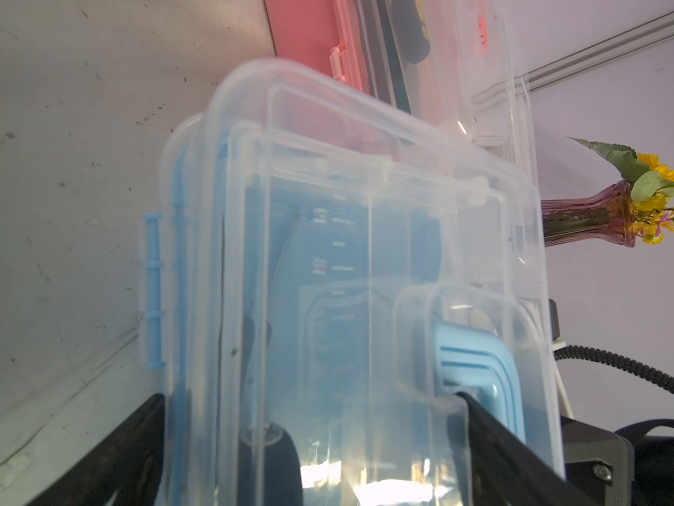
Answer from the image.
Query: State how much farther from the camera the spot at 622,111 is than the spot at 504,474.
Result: 20.0 in.
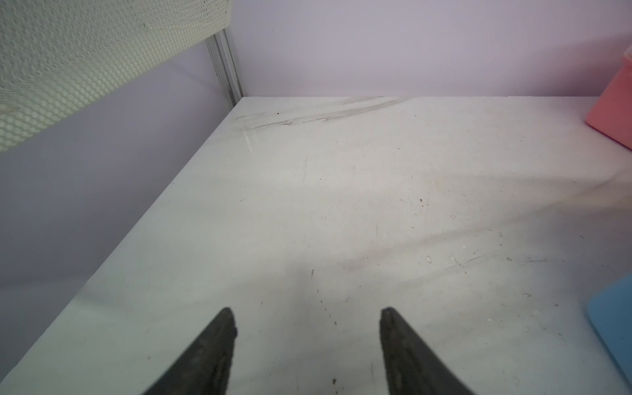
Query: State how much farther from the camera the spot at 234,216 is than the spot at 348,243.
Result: 1.4 in.
